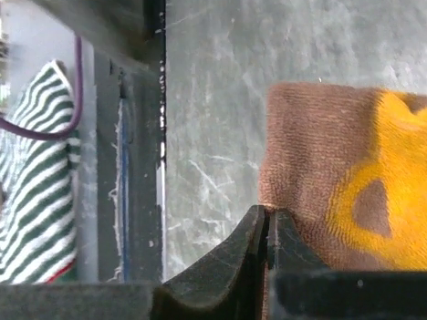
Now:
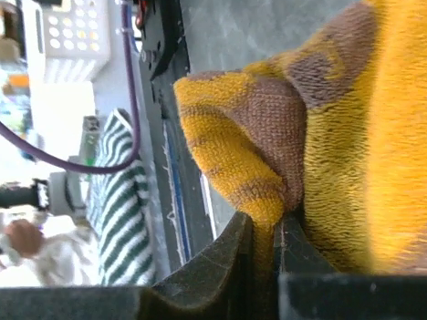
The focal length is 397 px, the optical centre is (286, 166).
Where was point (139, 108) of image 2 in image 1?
[83, 66]
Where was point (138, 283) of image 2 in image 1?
[56, 246]
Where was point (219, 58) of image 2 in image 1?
[205, 74]
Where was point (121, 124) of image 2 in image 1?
[59, 79]
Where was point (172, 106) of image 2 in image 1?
[134, 87]
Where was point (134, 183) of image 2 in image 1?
[67, 145]
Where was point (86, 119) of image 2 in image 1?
out of view
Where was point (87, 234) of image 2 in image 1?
out of view
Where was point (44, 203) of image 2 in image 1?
out of view
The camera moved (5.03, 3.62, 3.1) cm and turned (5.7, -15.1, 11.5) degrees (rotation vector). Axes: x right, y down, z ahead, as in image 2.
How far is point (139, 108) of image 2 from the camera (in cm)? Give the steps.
Match in image 1: (83, 66)
Lens distortion: small
Without the rotation = (83, 66) rotated by (-5.7, 15.1, -11.5) degrees = (193, 142)
Parallax in x = 193 - 139 = 54 px
Pixels from centre = 193 - 286 = -93 px
Depth = (focal length · move right - pixels from centre · move ahead) / parallax = (397 · 5.03 - (-93) · 3.1) / 54 = (1996.91 - (-288.3)) / 54 = 2285.21 / 54 = 42.3 cm
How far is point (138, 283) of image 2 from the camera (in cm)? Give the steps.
Match in image 1: (56, 246)
Lens distortion: small
Without the rotation = (56, 246) rotated by (-5.7, 15.1, -11.5) degrees = (197, 309)
Parallax in x = 197 - 138 = 59 px
Pixels from centre = 197 - 286 = -89 px
Depth = (focal length · move right - pixels from centre · move ahead) / parallax = (397 · 5.03 - (-89) · 3.1) / 59 = (1996.91 - (-275.9)) / 59 = 2272.81 / 59 = 38.5 cm
